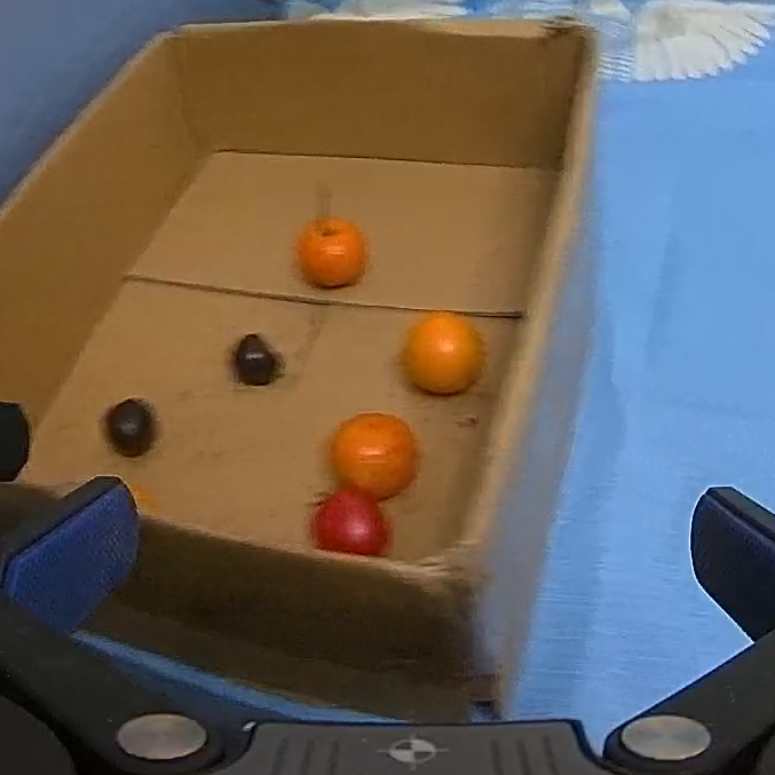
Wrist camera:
> Scanning sideways across the image, starting from which edge, right or left, would the cardboard box at (147, 246) turn up sooner?
left
> In top-left-origin pixel coordinates, would checking whether the y of the plain orange fruit at (445, 354) is below the y of the red round fruit at (350, 524) numerically return true?
yes
> If the cardboard box at (147, 246) were knocked straight sideways toward the closer of the photo's left and right edges, which edge would it head for, left or right?
left
